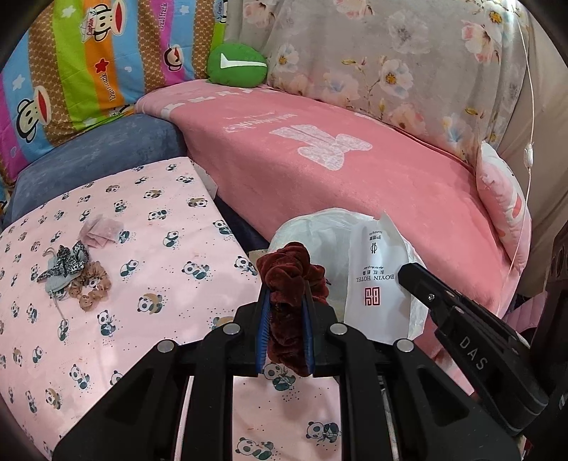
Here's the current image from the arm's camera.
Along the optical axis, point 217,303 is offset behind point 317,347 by 17.1 cm.
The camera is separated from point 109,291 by 21.3 cm.
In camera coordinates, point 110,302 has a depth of 20.4 cm.
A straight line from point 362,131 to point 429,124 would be 36.0 cm long.
